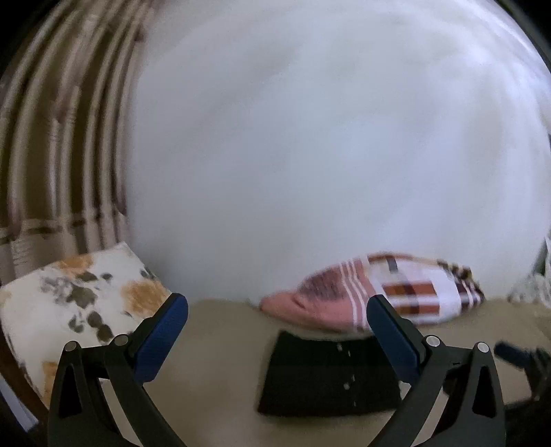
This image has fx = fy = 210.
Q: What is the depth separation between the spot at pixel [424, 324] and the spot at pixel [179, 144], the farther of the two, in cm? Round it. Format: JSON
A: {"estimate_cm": 17}
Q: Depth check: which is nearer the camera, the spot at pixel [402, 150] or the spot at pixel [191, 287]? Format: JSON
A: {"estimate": "spot at pixel [402, 150]"}
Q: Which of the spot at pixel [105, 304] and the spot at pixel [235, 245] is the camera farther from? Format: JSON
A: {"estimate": "spot at pixel [235, 245]"}
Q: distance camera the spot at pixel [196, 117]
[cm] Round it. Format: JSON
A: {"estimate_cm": 56}
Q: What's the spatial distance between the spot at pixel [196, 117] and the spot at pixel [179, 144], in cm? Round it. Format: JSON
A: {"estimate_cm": 11}
